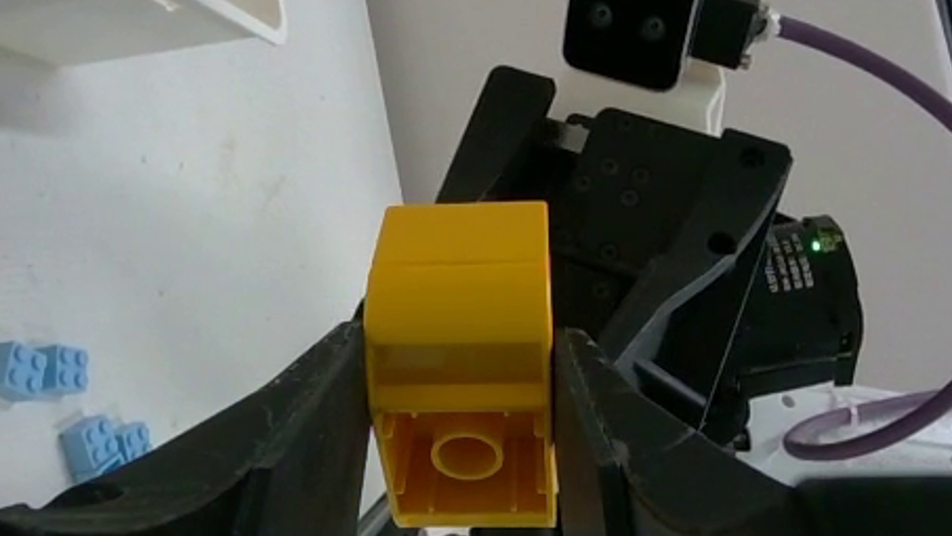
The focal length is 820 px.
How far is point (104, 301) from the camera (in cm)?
33.4
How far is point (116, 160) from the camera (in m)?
0.359
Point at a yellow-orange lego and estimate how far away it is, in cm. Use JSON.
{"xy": [457, 320], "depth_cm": 13.6}
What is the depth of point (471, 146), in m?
0.238
